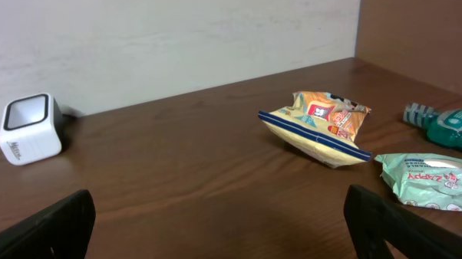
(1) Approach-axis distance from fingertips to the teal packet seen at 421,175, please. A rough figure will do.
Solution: 15 cm
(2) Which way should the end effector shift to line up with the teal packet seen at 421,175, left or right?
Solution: right
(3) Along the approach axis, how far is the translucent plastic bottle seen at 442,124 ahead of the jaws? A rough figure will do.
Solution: 24 cm
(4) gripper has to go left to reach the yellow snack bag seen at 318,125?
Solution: no
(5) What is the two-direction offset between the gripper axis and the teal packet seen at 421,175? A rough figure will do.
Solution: 22 cm right, then 9 cm down
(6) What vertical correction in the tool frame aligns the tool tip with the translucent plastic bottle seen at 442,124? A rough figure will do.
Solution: 8 cm down
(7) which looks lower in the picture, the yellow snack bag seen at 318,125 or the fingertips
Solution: the fingertips
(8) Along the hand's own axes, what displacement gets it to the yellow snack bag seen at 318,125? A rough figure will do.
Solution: 14 cm right, then 7 cm down, then 23 cm forward
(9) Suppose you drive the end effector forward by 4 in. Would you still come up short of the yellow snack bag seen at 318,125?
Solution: yes
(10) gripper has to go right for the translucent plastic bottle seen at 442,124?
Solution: yes
